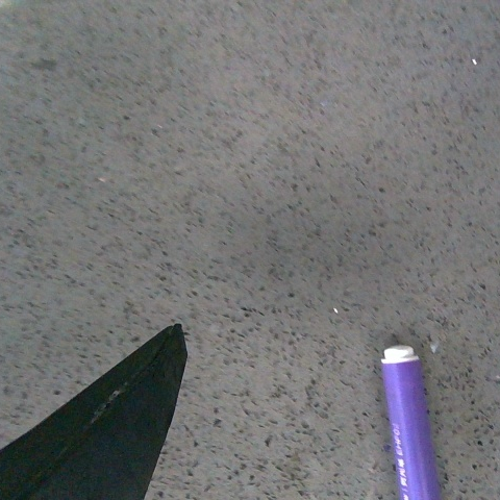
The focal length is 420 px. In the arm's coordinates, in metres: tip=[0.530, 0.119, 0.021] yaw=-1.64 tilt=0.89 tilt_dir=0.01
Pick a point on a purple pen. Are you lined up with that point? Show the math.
Purple pen: at (401, 365)
Spot straight below the gripper: (346, 372)
Offset right in the picture ≈ 0.022 m
Offset up in the picture ≈ 0.003 m
Picture right, in the arm's axes = (cos(yaw), sin(yaw)) = (cos(-1.64), sin(-1.64)) = (-0.069, -0.998)
Picture up, in the arm's axes = (-sin(yaw), cos(yaw)) = (0.998, -0.069)
Move = offset right * picture right + offset up * picture up = 0.022 * (-0.069, -0.998) + 0.003 * (0.998, -0.069) = (0.001, -0.022) m
Target = tip + move = (0.530, 0.119) + (0.001, -0.022) = (0.531, 0.097) m
Length of the move = sqrt(0.001^2 + (-0.022)^2) = 0.022 m
Lined up (within 0.02 m)? 0.022 >= 0.02, so no
